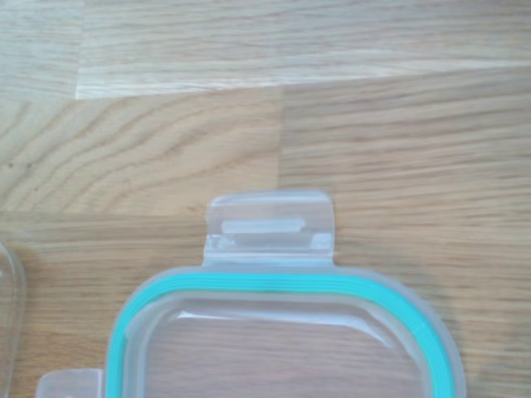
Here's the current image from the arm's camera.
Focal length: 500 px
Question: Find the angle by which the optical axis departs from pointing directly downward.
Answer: Roughly 23 degrees

